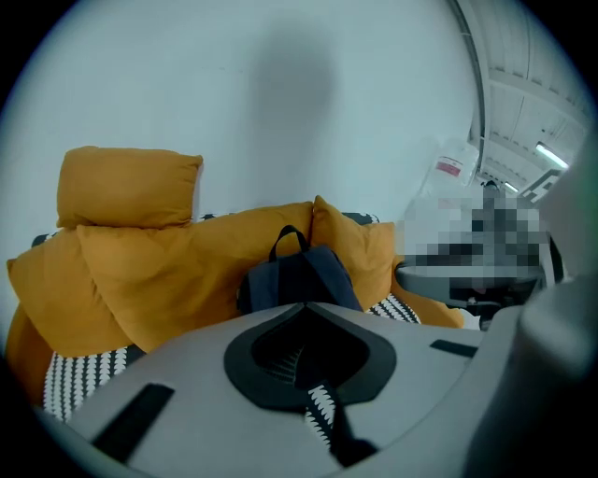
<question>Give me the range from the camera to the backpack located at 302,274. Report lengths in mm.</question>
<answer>It's roughly 228 mm from the lens.</answer>
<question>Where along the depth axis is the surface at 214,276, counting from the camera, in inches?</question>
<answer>About 8.5 in from the camera.</answer>
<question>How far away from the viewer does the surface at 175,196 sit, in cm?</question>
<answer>Roughly 21.1 cm from the viewpoint.</answer>
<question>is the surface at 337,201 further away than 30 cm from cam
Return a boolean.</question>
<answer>True</answer>
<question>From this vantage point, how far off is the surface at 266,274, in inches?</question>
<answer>Somewhere near 8.3 in.</answer>
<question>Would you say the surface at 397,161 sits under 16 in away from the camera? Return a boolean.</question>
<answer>False</answer>
